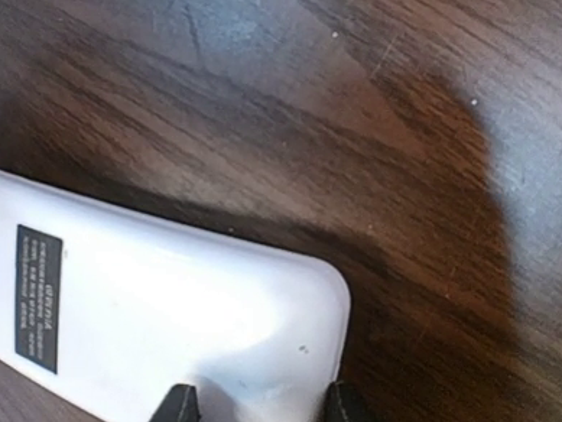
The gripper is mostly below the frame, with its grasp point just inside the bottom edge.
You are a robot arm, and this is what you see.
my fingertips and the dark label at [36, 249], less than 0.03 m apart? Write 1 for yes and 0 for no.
0

